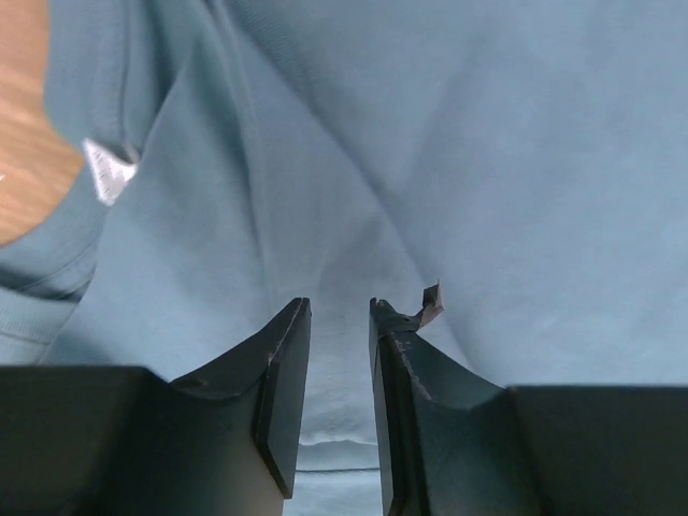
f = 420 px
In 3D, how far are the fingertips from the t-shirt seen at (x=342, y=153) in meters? approx. 0.055 meters
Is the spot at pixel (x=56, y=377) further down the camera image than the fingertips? yes
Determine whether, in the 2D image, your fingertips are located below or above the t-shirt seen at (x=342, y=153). below
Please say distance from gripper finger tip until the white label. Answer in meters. approx. 0.085 meters
